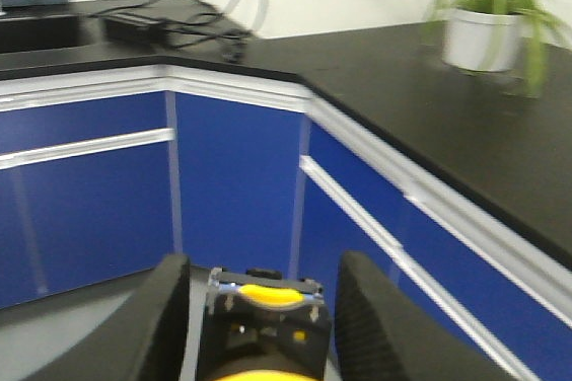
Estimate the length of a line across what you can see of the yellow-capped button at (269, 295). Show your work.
Physical span: about 1.2 cm
Edges: (239, 292), (303, 299)
Span in pixels = sqrt((303 - 239)^2 + (299 - 292)^2) = 64 px
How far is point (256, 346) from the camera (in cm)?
9.9
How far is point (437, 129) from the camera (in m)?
0.834
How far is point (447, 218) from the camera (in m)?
0.782
